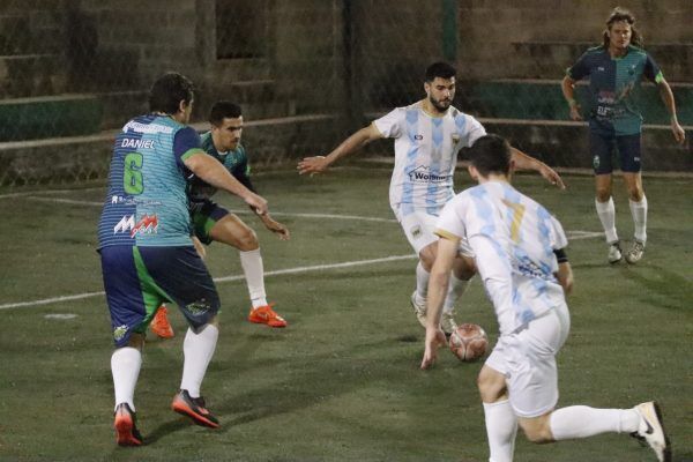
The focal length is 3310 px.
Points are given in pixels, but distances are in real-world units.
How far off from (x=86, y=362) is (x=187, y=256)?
141 inches

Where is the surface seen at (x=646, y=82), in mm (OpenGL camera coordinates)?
(3809, 1886, -42000)

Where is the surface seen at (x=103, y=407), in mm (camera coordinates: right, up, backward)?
(-1352, -979, -18375)

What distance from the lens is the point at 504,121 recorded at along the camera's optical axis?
42281 millimetres

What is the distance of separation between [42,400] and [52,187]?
65.2 feet

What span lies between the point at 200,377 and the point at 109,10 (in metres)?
26.5

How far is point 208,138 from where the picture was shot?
22516 millimetres

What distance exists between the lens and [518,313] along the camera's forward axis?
1420cm

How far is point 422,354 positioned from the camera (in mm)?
21047

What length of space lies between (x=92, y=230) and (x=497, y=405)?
1773cm

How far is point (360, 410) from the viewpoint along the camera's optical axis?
713 inches

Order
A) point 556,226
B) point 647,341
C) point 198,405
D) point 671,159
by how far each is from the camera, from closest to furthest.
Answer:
1. point 556,226
2. point 198,405
3. point 647,341
4. point 671,159

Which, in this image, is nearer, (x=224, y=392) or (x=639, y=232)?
(x=224, y=392)

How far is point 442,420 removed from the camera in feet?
57.8

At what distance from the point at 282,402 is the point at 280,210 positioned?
1655 centimetres

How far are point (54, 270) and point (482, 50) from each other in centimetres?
1873

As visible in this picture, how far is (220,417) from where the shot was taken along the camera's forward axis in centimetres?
1783

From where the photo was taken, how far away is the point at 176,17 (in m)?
42.6

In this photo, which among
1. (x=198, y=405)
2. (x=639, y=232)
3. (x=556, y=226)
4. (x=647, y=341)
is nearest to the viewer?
(x=556, y=226)

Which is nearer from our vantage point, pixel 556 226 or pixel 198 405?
pixel 556 226

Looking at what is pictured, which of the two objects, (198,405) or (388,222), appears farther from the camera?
(388,222)

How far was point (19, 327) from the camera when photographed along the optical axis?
75.1ft

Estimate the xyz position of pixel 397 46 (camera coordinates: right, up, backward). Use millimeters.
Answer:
(711, 2550, -45750)
